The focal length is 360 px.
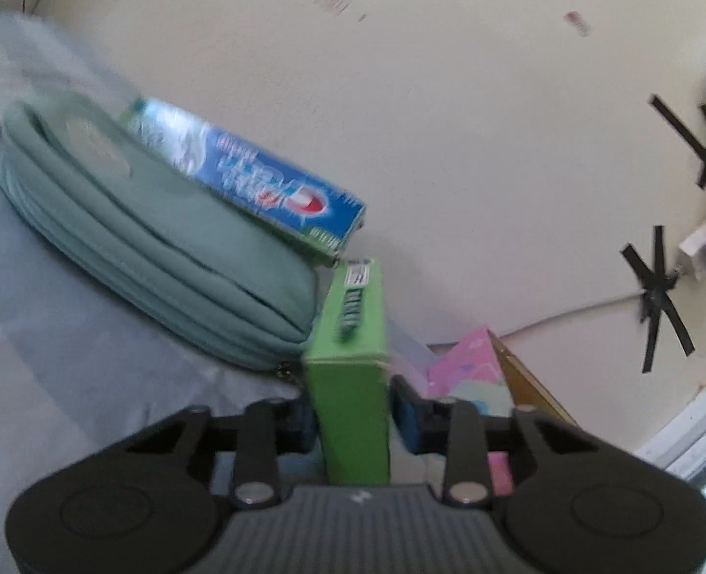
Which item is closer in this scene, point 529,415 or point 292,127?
point 529,415

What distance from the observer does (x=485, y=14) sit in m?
0.265

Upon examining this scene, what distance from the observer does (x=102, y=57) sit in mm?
309

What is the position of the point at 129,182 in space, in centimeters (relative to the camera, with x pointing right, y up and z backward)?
(-11.3, 5.3, -15.2)

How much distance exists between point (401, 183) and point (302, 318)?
0.208 meters

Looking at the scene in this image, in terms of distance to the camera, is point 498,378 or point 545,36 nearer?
point 498,378

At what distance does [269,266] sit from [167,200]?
66 millimetres

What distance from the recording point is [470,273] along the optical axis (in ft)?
1.174

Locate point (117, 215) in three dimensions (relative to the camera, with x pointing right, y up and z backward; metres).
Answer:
(-0.102, 0.032, -0.132)

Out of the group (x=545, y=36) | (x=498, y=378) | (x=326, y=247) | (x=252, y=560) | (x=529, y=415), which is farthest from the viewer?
(x=545, y=36)

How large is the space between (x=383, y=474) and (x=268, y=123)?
0.328 m

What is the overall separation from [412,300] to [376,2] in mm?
313

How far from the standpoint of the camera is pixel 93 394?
99 mm

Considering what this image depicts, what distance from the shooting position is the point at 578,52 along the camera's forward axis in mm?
261

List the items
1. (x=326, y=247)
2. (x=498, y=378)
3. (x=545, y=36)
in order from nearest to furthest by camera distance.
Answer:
(x=326, y=247)
(x=498, y=378)
(x=545, y=36)

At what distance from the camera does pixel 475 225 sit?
34.1 cm

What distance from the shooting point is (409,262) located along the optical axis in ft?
1.188

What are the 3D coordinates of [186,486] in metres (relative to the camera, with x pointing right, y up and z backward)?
(-0.030, -0.036, -0.053)

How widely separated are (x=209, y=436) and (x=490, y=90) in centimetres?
35.3

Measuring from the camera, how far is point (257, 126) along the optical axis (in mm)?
331

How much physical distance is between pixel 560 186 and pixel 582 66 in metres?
0.137

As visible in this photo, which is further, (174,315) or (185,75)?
(185,75)

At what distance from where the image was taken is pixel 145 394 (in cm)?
11.6
